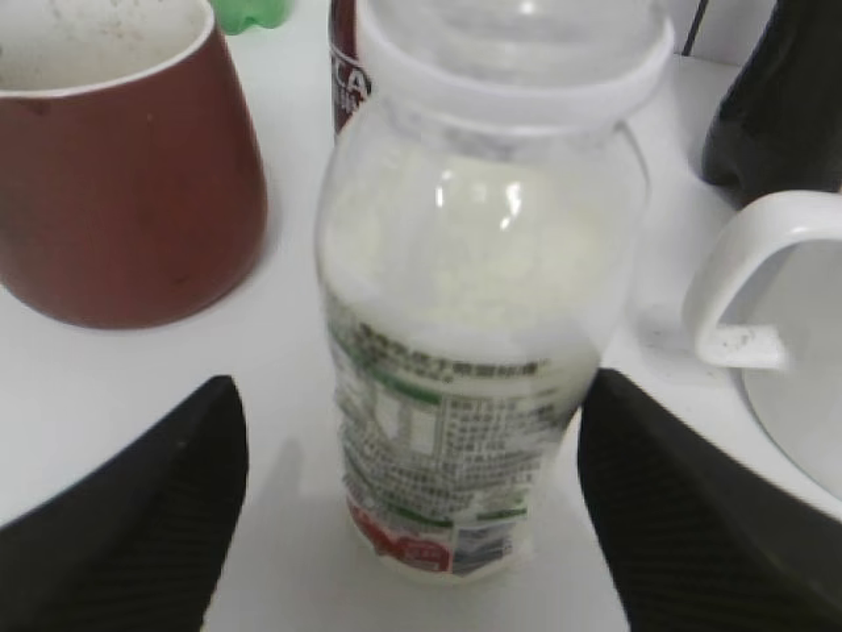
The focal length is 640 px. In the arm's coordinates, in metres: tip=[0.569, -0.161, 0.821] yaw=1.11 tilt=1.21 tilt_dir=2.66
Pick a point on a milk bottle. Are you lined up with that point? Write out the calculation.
Milk bottle: at (474, 331)
Spot straight below the gripper: (417, 427)
Offset right in the picture ≈ 0.005 m
Offset up in the picture ≈ -0.009 m (measured parallel to the ground, though from here the point appears above the landing spot)
Picture right, in the arm's axes = (cos(yaw), sin(yaw)) = (cos(1.11), sin(1.11)) = (0.445, 0.896)
Picture up, in the arm's axes = (-sin(yaw), cos(yaw)) = (-0.896, 0.445)
Move = offset right × picture right + offset up × picture up = 0.005 × (0.445, 0.896) + (-0.009) × (-0.896, 0.445) = (0.010, 0.000) m
New position = tip + move = (0.569, -0.161) + (0.010, 0.000) = (0.579, -0.161) m
Distance to move = √(0.010² + 0.000²) = 0.010 m
Lined up (within 0.02 m)? 0.010 < 0.02, so yes
